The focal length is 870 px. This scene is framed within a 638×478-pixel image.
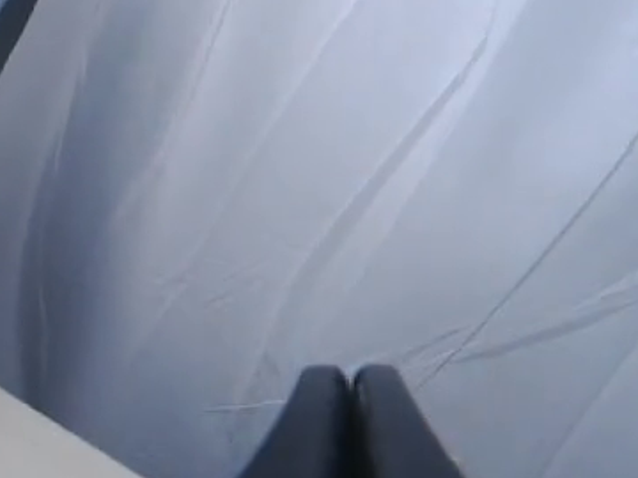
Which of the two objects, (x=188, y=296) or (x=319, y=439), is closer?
(x=319, y=439)

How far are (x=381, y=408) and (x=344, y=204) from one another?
72.8 centimetres

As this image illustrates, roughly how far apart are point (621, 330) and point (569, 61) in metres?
0.26

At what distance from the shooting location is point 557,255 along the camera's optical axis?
0.82 m

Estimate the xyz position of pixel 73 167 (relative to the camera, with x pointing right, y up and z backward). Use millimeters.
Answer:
(-250, 74, -896)

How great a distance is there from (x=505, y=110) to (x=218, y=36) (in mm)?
281

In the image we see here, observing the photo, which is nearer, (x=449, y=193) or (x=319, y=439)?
(x=319, y=439)

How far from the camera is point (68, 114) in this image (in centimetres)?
89.3

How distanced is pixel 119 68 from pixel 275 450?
0.81m

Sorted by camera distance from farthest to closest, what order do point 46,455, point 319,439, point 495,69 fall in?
1. point 495,69
2. point 46,455
3. point 319,439

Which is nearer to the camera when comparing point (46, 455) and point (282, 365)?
point (46, 455)

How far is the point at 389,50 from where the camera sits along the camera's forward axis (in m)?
0.81

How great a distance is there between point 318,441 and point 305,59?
0.75 meters

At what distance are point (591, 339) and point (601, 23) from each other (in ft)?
0.98

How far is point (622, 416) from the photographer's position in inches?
33.42

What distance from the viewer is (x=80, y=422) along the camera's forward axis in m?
0.92

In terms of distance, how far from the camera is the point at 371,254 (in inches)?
32.76

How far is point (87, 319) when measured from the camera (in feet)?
2.98

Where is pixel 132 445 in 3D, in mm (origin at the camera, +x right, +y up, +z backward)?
(-186, -205, -892)

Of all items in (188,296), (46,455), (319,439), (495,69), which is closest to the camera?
(319,439)

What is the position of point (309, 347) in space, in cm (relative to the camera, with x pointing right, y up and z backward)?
(-0.9, -10.5, -85.1)

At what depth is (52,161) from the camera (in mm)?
909

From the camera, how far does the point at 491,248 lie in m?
0.82
